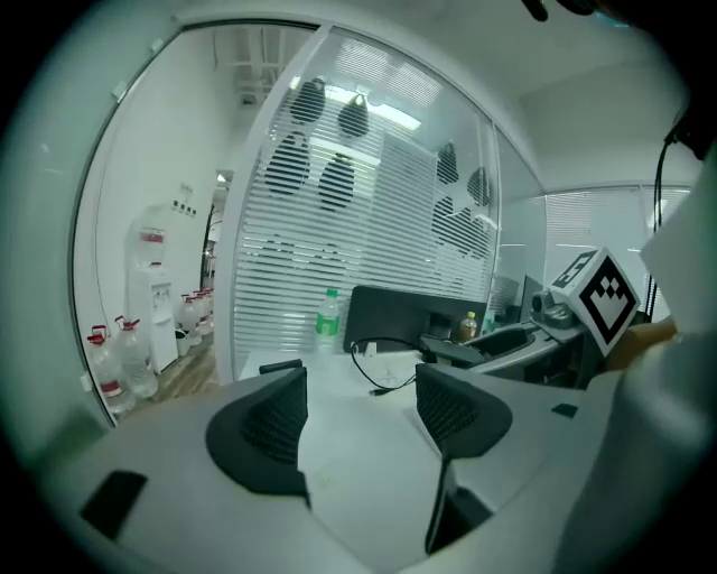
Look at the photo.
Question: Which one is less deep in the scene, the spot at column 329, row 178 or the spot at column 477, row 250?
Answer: The spot at column 329, row 178

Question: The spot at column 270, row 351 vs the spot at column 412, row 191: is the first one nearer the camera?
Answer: Yes

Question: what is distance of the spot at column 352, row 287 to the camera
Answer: Around 58.6 cm

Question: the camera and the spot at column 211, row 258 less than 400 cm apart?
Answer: Yes

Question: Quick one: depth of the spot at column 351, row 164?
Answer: Around 55.1 cm

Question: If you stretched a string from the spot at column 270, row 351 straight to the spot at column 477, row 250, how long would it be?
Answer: Around 109.6 cm

